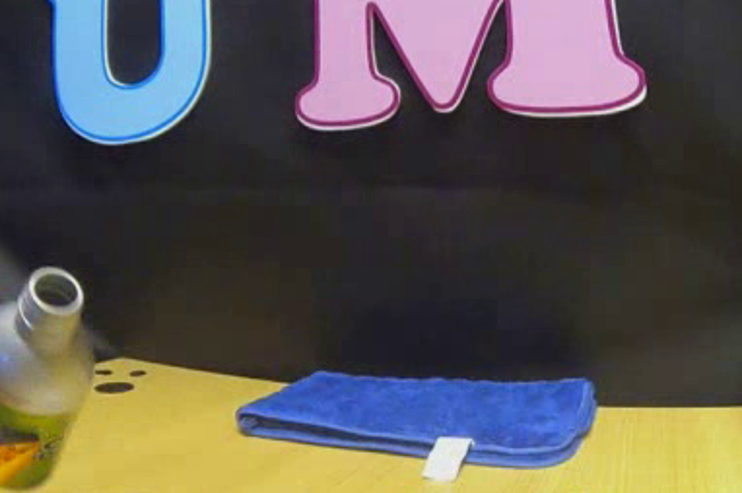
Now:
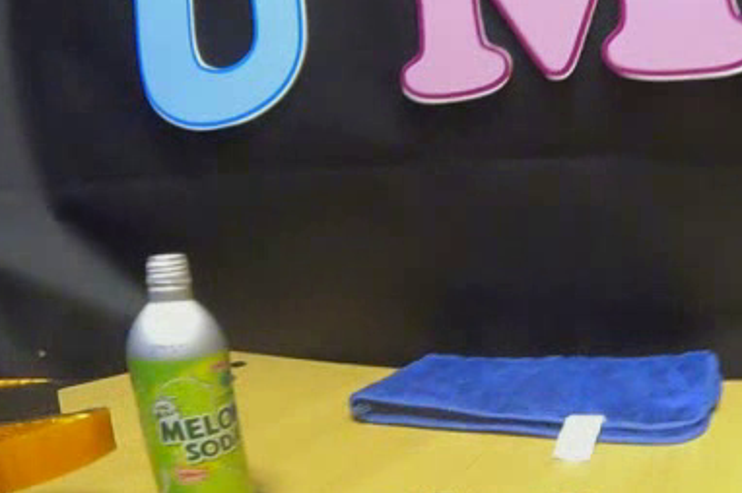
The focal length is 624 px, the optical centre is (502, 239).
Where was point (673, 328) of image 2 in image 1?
[547, 356]
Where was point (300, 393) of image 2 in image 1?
[191, 404]
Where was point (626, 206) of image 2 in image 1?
[503, 236]
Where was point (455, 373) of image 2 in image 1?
[340, 391]
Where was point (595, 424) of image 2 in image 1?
[463, 446]
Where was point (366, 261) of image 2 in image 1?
[256, 279]
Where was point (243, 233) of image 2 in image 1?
[141, 247]
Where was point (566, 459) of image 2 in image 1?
[433, 478]
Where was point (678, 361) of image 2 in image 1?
[554, 388]
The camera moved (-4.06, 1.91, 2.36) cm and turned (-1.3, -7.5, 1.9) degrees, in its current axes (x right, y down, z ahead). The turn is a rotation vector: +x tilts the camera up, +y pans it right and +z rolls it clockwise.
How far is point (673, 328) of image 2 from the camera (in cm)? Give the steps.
Same point in image 1: (547, 356)
Lens distortion: too large to triangulate
Depth ≈ 67.0 cm
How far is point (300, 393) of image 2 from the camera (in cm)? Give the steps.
Same point in image 1: (191, 404)
Lens distortion: too large to triangulate
Depth ≈ 72.5 cm
